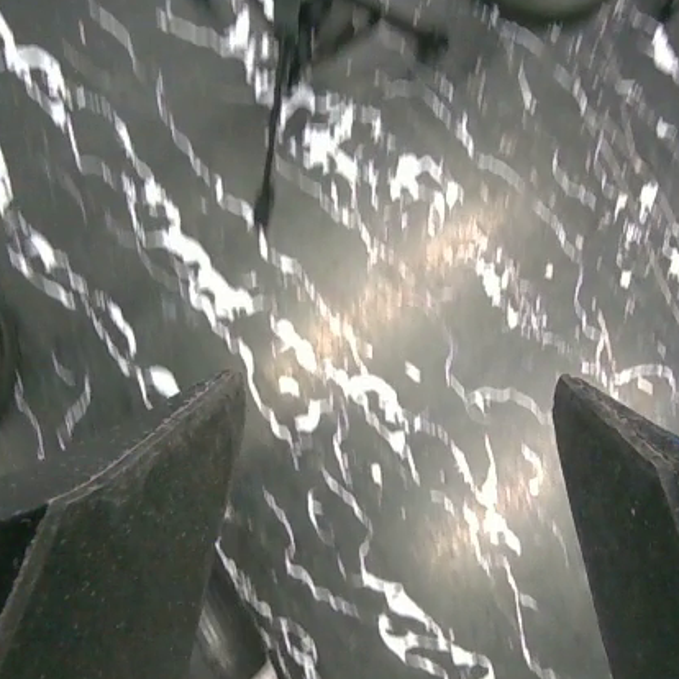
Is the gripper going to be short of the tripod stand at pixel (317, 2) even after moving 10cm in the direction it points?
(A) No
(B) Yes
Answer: (B) Yes
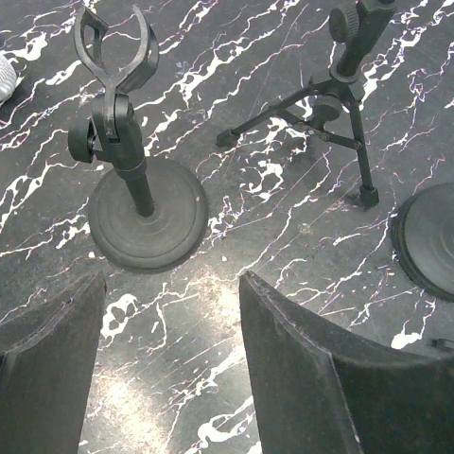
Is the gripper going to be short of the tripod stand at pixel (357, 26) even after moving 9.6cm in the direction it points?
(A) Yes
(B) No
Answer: (A) Yes
